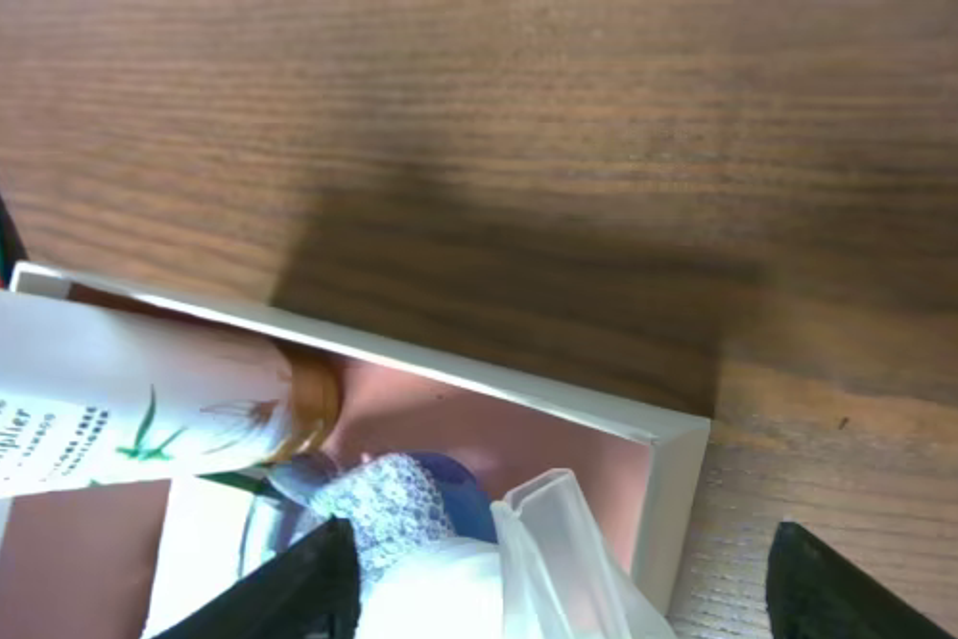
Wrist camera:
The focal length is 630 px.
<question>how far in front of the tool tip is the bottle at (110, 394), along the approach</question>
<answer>Approx. 6.5cm.</answer>
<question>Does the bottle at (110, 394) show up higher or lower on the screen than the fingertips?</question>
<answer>Higher.</answer>
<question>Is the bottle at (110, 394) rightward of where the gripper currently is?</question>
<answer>No.</answer>
